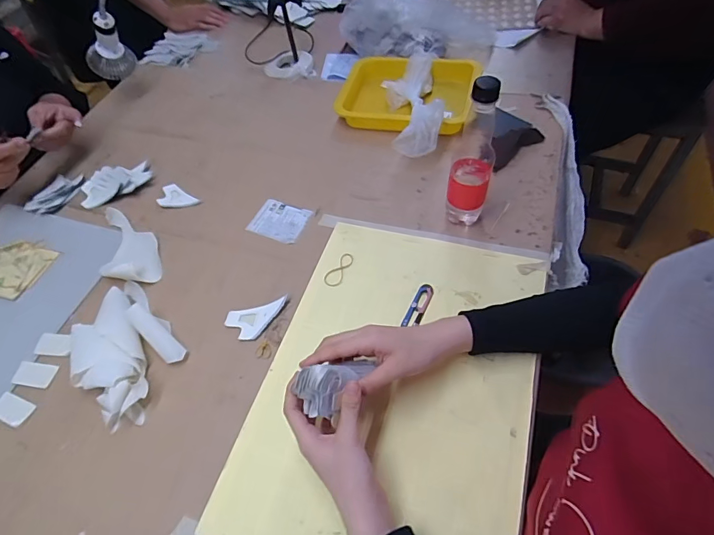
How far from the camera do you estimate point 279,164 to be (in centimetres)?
76.8

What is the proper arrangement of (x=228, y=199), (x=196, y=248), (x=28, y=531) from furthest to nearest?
1. (x=228, y=199)
2. (x=196, y=248)
3. (x=28, y=531)

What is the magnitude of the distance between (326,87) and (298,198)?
0.338 meters

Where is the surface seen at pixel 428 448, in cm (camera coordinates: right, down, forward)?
(8.0, 20.2, 46.6)

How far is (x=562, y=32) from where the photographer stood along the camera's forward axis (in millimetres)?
954

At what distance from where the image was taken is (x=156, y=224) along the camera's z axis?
69.5cm

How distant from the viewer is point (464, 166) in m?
0.604

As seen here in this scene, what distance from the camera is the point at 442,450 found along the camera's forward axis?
18.25 inches

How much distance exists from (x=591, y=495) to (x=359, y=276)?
380mm

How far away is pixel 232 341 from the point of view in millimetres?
559

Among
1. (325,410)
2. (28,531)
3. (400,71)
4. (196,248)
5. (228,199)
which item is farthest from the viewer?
(400,71)

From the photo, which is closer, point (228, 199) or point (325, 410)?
point (325, 410)

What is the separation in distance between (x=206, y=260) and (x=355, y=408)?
0.360m

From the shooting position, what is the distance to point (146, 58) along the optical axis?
3.412ft

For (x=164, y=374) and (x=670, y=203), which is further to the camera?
(x=670, y=203)

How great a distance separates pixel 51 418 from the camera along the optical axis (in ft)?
1.721

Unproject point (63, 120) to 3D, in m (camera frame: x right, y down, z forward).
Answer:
(-0.515, -0.258, 0.735)

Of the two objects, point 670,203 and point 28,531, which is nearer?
point 28,531

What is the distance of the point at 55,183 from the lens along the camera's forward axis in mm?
759

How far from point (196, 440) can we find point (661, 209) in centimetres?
150.1

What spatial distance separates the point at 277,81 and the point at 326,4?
0.397 meters

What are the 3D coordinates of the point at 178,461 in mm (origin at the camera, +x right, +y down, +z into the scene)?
(-206, 225, 484)

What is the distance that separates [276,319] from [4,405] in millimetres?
358
